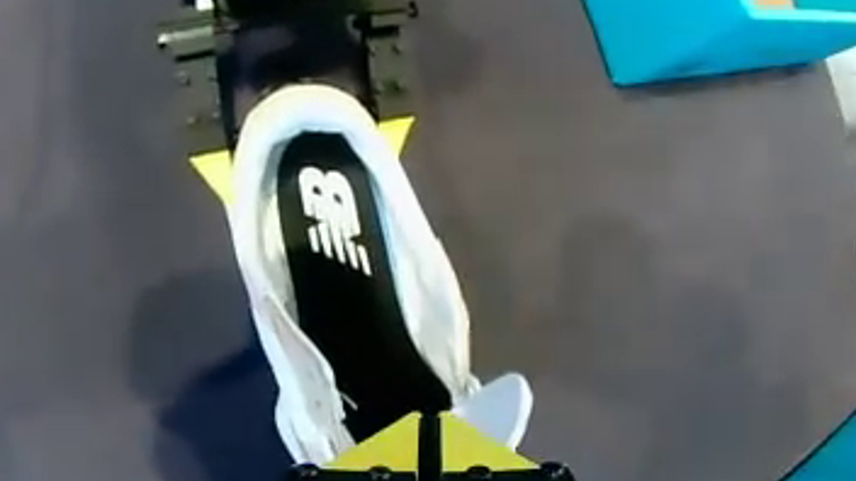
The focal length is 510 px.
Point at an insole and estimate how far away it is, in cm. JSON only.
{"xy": [336, 251], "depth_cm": 26.2}
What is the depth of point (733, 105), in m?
0.389
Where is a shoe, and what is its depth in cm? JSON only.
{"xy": [358, 309], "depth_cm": 26.1}
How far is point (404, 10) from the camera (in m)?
0.246
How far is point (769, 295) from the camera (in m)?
0.386
